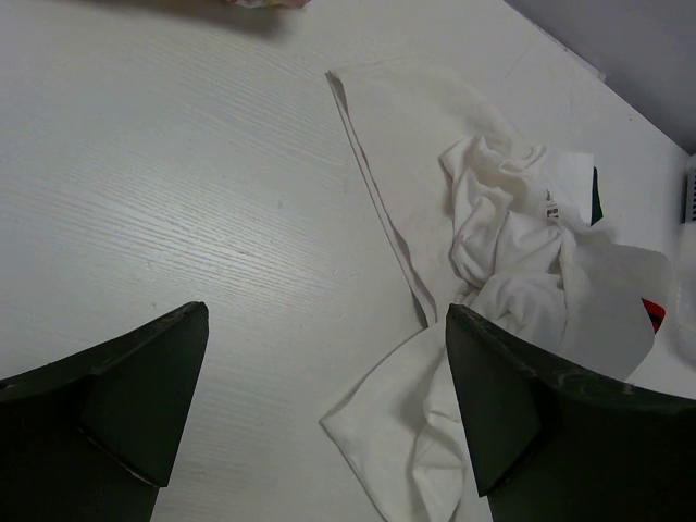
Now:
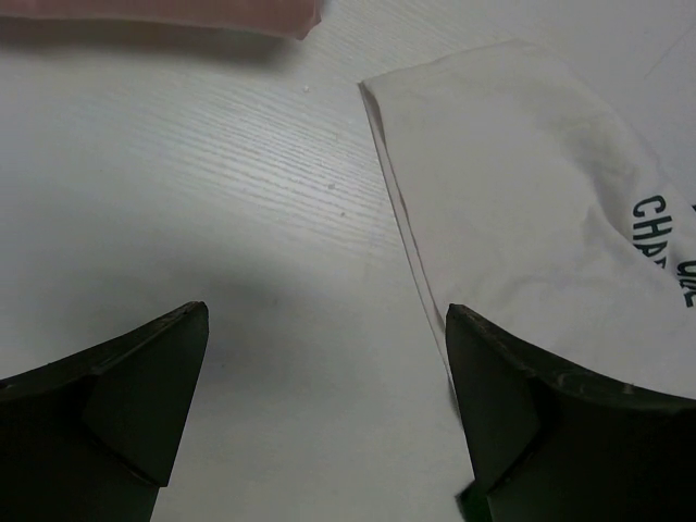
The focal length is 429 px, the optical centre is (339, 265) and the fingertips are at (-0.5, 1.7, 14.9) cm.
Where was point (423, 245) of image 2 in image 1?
[380, 186]
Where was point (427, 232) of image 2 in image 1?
[382, 176]
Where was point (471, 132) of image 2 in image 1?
[403, 110]
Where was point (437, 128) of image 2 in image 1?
[381, 106]
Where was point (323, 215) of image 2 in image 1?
[308, 144]
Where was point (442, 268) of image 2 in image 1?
[396, 204]
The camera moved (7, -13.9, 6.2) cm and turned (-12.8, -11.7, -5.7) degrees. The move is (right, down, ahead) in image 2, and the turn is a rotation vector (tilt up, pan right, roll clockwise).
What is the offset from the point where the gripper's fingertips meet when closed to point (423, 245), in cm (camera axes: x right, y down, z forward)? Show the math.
In image 1: (380, 186)
Lens distortion: small
Without the rotation = (380, 186) rotated by (12.8, 11.7, 5.7) degrees = (492, 84)
Parallax in y = 84 − 245 = -161 px
Pixels from centre = 84 − 265 = -181 px
Depth = (focal length × move down − pixels from centre × move ahead) / parallax = (429 × (-13.9) − (-181) × 6.2) / (-161) = (-5963.1 − (-1122.2)) / (-161) = -4840.9 / (-161) = 30.1 cm
Right of the camera = (x − centre x) × depth / focal length = (423 − 339) × 30.1 / 429 = 5.9 cm
Down from the camera = (y − centre y) × depth / focal length = (245 − 265) × 30.1 / 429 = -1.4 cm
Offset = (right, down, depth) − fingertips = (5.9, -1.4, 30.1) − (-0.5, 1.7, 14.9) = (6.4, -3.1, 15.2) cm
Between the fingers? no
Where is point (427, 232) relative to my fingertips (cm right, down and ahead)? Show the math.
In image 1: (382, 176)
Lens distortion: small
Without the rotation = (382, 176) rotated by (12.8, 11.7, 5.7) degrees = (496, 72)
Parallax in y = 72 − 232 = -160 px
Pixels from centre = 72 − 265 = -193 px
Depth = (focal length × move down − pixels from centre × move ahead) / parallax = (429 × (-13.9) − (-193) × 6.2) / (-160) = (-5963.1 − (-1196.6)) / (-160) = -4766.5 / (-160) = 29.8 cm
Right of the camera = (x − centre x) × depth / focal length = (427 − 339) × 29.8 / 429 = 6.1 cm
Down from the camera = (y − centre y) × depth / focal length = (232 − 265) × 29.8 / 429 = -2.3 cm
Offset = (right, down, depth) − fingertips = (6.1, -2.3, 29.8) − (-0.5, 1.7, 14.9) = (6.6, -4.0, 14.9) cm
Between the fingers? no
